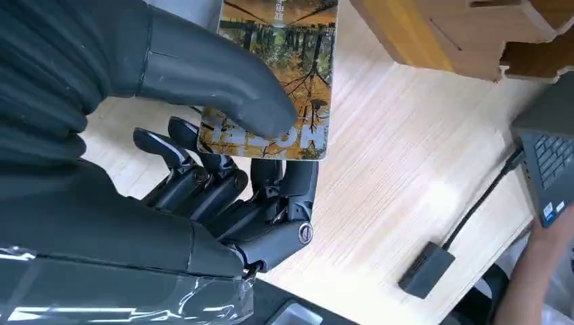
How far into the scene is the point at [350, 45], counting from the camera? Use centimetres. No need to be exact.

The depth is 22 cm.

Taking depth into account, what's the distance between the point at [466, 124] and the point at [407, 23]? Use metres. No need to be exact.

It's about 0.18 m.

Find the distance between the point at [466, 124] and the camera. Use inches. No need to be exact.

Somewhere near 13 in.

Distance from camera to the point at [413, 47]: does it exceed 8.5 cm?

yes

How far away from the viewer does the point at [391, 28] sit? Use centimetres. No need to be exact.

Around 20 cm.

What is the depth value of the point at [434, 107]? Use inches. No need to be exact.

It's roughly 11 in from the lens.

